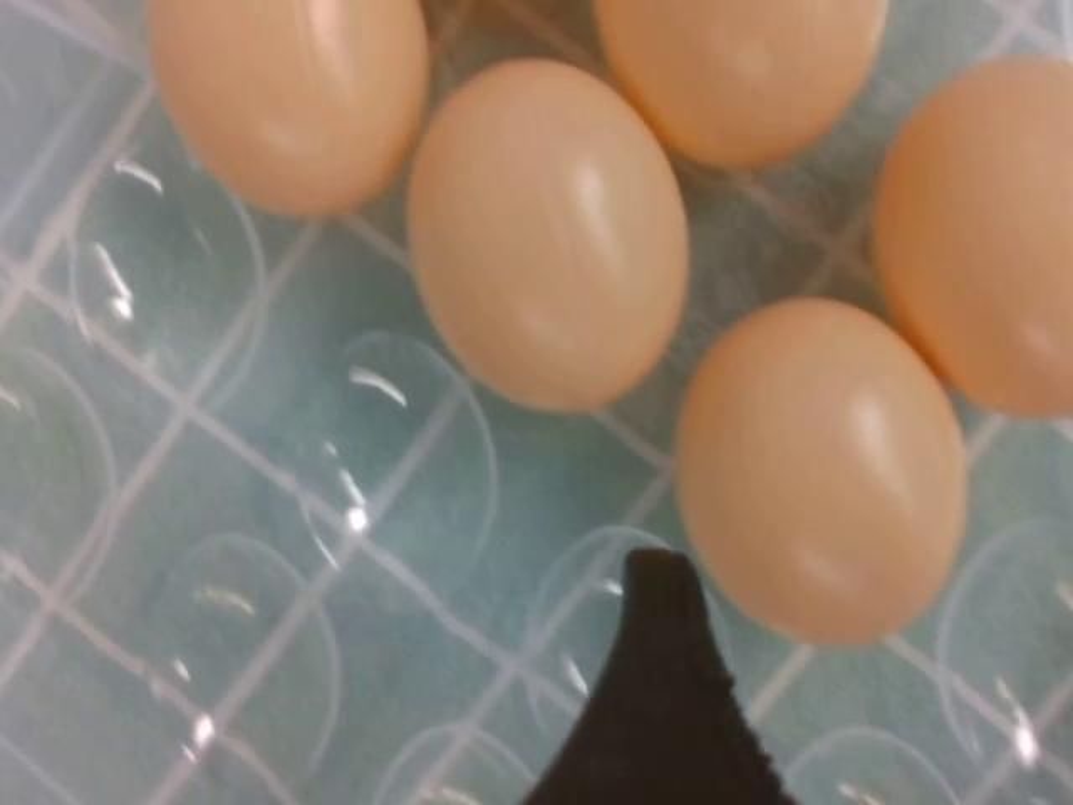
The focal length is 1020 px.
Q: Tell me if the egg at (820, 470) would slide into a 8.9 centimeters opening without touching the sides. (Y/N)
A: Y
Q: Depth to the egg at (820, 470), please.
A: 15.3 centimeters
